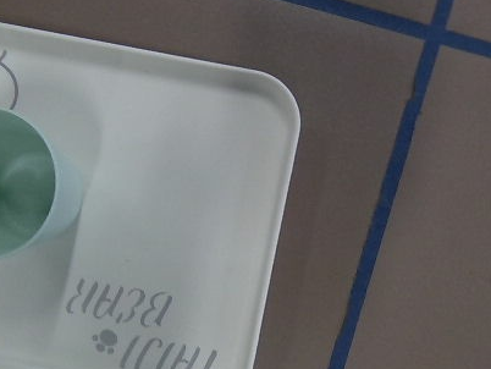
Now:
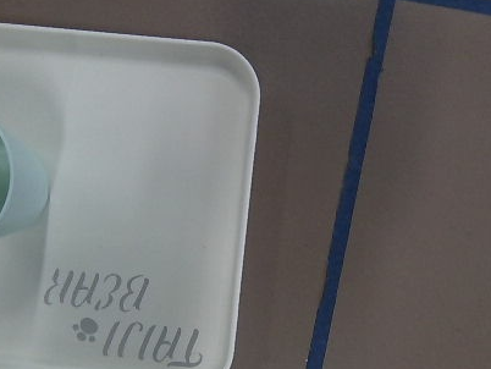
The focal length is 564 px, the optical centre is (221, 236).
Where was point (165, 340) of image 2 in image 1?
[183, 358]
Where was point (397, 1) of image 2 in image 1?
[441, 47]
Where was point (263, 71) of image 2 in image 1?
[302, 102]
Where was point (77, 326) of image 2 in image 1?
[97, 337]
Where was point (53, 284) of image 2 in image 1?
[76, 293]
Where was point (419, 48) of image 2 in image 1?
[458, 95]
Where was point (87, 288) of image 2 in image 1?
[110, 301]
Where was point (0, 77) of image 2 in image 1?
[43, 84]
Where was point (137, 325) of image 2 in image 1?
[156, 341]
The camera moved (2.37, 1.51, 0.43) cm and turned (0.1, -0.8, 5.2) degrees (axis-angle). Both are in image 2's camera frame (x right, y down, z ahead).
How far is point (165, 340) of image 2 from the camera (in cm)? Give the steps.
Match in image 1: (183, 358)
Lens distortion: small
Corrected for the turn = (183, 358) rotated by (-0.1, 0.8, -5.2) degrees = (202, 362)
Disparity in x = 202 - 165 = 37 px
Pixels from centre = 202 - 221 = -19 px
Depth = (focal length * move right - pixels from centre * move ahead) / disparity = (564 * 2.37 - (-19) * 0.43) / 37 = (1336.68 - (-8.17)) / 37 = 1344.85 / 37 = 36.3 cm
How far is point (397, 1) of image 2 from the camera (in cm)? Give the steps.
Match in image 1: (441, 47)
Lens distortion: small
Corrected for the turn = (441, 47) rotated by (-0.1, 0.8, -5.2) degrees = (432, 27)
Disparity in x = 432 - 397 = 35 px
Pixels from centre = 432 - 221 = 211 px
Depth = (focal length * move right - pixels from centre * move ahead) / disparity = (564 * 2.37 - 211 * 0.43) / 35 = (1336.68 - 90.73) / 35 = 1245.95 / 35 = 35.6 cm
